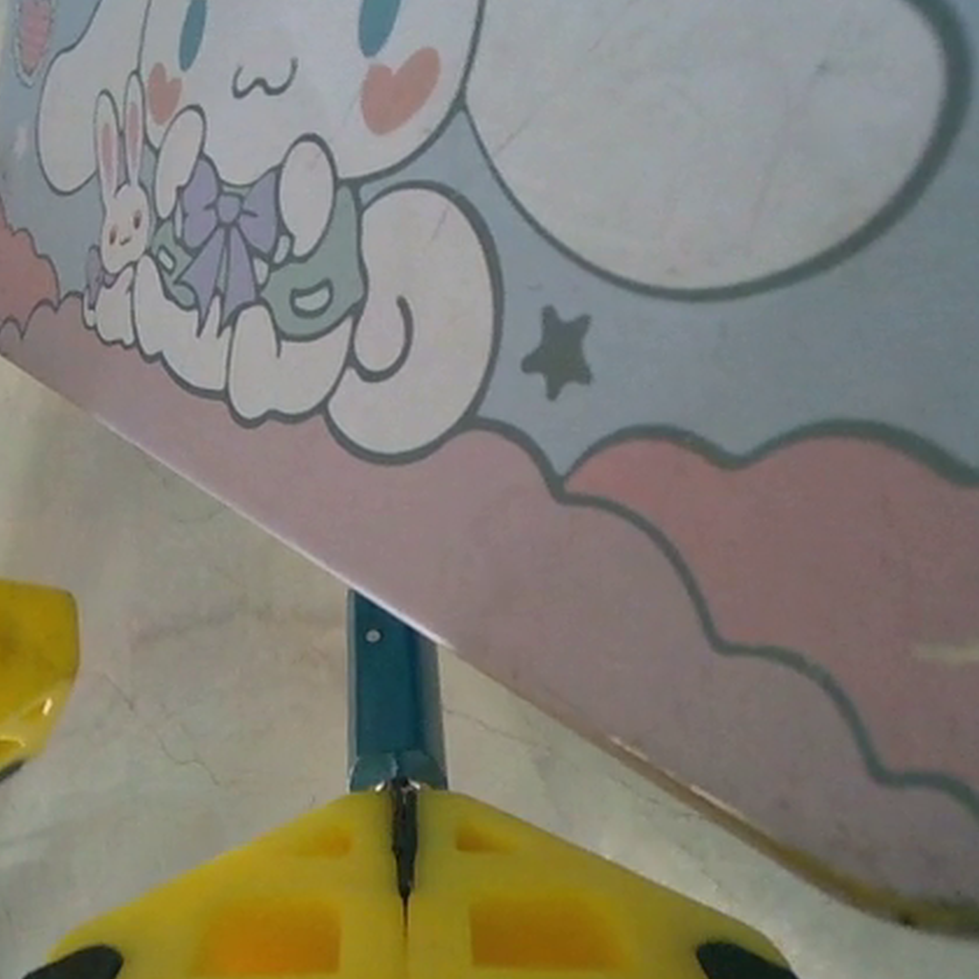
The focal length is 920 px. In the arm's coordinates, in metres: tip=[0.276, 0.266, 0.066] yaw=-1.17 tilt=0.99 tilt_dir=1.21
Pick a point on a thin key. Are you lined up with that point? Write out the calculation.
Thin key: at (406, 819)
Where the gripper would land, going straight down: (704, 784)
Offset right in the image ≈ 0.007 m (measured parallel to the ground, though from here the point appears left of the landing spot)
Offset up in the image ≈ 0.004 m
Image right, in the arm's axes = (cos(yaw), sin(yaw)) = (cos(-1.17), sin(-1.17)) = (0.390, -0.921)
Image up, in the arm's axes = (-sin(yaw), cos(yaw)) = (0.921, 0.390)
Move = offset right × image right + offset up × image up = 0.007 × (0.390, -0.921) + 0.004 × (0.921, 0.390) = (0.006, -0.005) m
Goal = tip + move = (0.276, 0.266) + (0.006, -0.005) = (0.282, 0.261) m
Length of the move = √(0.006² + (-0.005)²) = 0.008 m
Lined up (within 0.02 m)? 0.008 < 0.02, so yes
